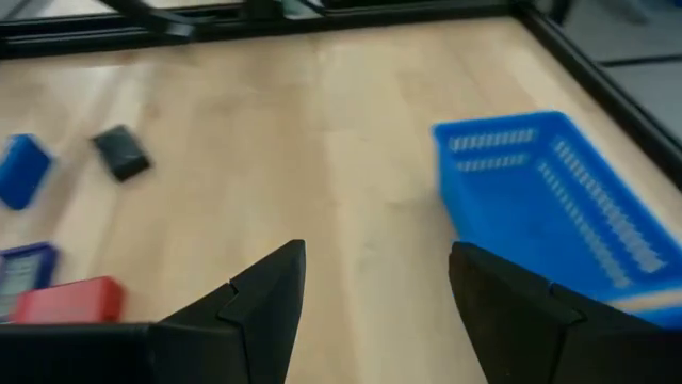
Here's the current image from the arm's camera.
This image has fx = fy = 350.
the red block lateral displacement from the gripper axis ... Left: 182 mm
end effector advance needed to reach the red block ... 88 mm
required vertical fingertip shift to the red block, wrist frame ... Down: 88 mm
